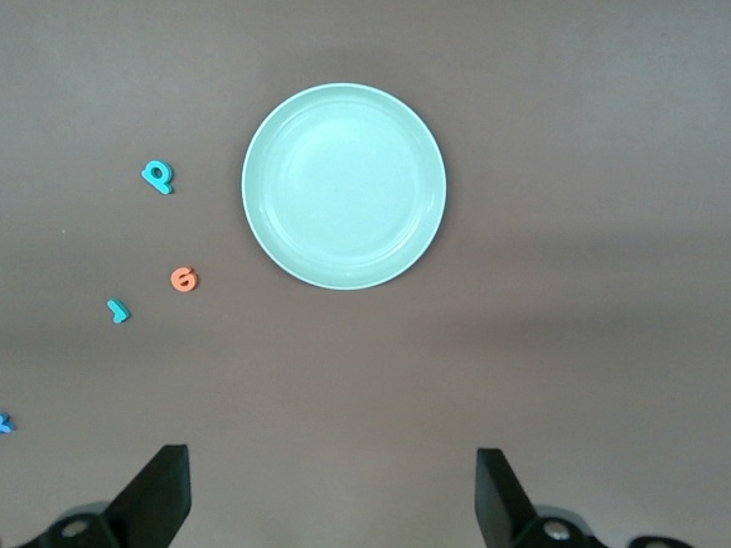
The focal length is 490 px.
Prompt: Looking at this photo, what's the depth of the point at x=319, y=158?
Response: 48.7 cm

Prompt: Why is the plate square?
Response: The plate is actually round, not square.

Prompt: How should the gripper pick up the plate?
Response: Grip it gently by the rim.

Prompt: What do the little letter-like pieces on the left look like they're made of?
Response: They look like they're made of plastic or foam.

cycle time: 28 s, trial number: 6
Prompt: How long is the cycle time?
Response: The cycle time is 28 seconds.

